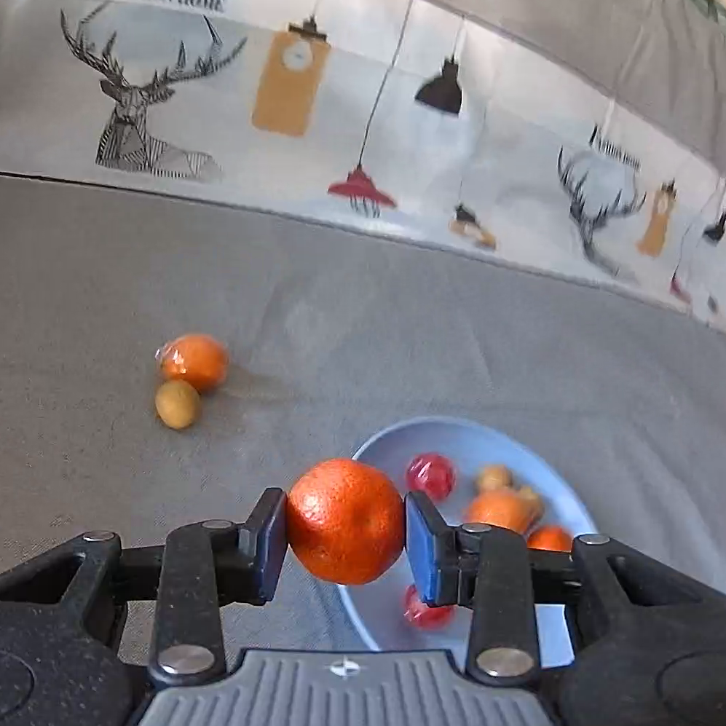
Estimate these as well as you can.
the plastic-wrapped orange fruit at <196, 357> width, estimated: 4 centimetres
which nearer the plastic-wrapped orange fruit at <196, 357> or the blue plate at <373, 606>: the blue plate
